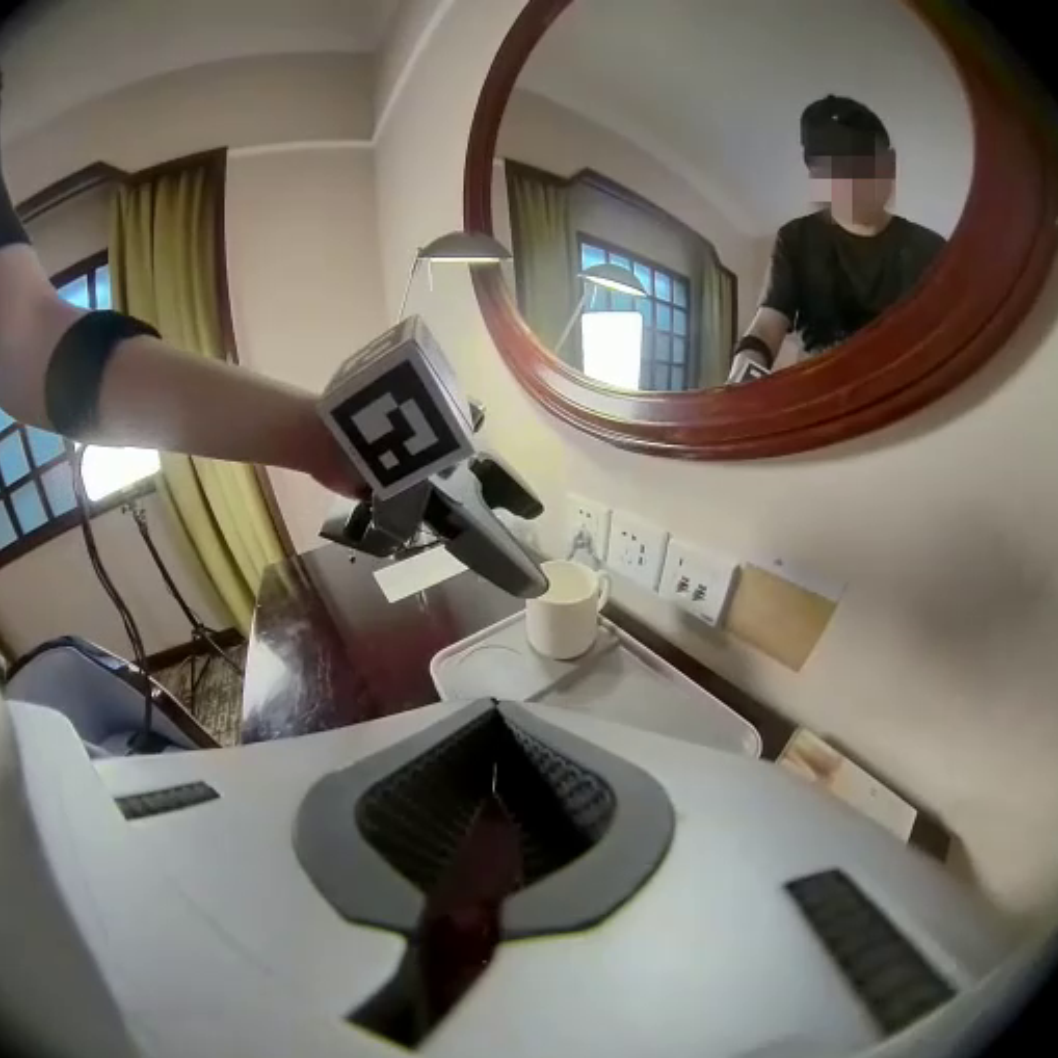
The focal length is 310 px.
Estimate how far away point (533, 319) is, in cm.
44.0
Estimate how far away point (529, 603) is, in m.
0.351
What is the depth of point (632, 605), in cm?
44.9
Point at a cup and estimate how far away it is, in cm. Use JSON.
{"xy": [564, 610], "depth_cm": 32.1}
